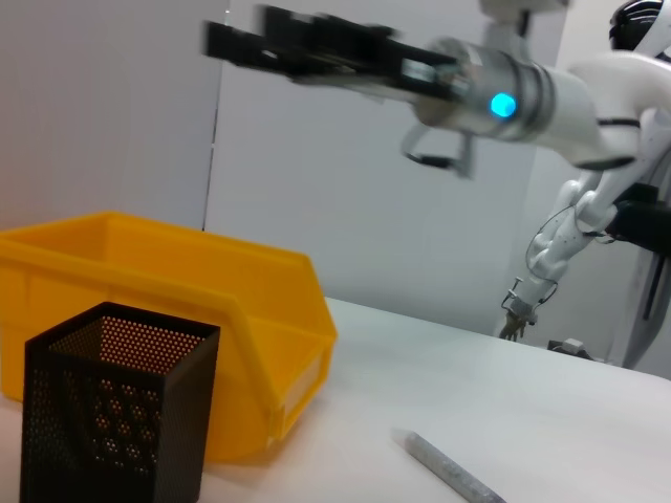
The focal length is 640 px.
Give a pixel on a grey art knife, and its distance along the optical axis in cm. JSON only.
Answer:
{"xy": [451, 473], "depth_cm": 44.0}

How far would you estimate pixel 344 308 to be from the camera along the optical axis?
2.570 feet

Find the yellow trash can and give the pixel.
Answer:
(158, 277)

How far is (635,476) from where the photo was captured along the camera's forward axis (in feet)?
1.626

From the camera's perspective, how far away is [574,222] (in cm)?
186.3

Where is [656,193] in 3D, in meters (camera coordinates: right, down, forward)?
(0.985, -0.183, 1.935)

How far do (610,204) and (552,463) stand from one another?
153.0 centimetres

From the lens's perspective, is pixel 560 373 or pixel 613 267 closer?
pixel 560 373

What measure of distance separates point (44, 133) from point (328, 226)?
38.7 cm

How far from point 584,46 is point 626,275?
0.883m

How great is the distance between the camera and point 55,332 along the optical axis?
0.322 m

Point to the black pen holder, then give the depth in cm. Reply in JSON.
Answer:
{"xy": [116, 420], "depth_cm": 30.1}

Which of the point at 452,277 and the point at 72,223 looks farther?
the point at 452,277

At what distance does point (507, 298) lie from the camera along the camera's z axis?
203.7cm

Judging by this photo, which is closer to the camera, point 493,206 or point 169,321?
point 169,321

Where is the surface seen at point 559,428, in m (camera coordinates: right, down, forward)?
(0.200, 0.151, 0.557)

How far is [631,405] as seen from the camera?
632 millimetres

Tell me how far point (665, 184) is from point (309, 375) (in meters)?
1.811

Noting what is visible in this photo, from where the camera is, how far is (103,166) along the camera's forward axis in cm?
61.0

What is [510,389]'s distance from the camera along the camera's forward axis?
62.1 centimetres
